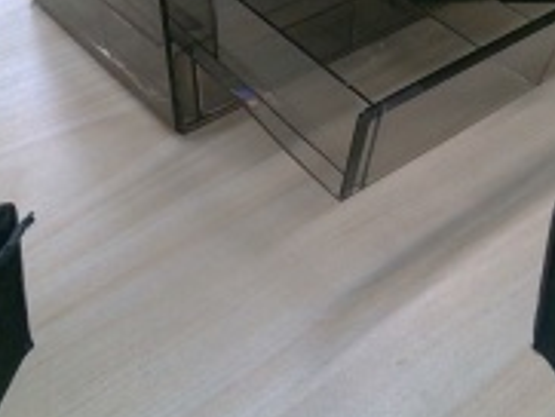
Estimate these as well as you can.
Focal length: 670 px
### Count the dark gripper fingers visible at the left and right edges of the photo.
There are two dark gripper fingers visible.

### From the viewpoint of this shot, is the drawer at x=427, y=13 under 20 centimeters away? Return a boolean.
false

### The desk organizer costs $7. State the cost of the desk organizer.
It costs $7.

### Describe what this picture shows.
A see-through, smoky-tinted plastic organizer with a drawer pulled out sits on a pale wood-grain surface, with dark gripper fingers at the left and right edges.

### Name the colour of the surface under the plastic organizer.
The surface is a pale beige.

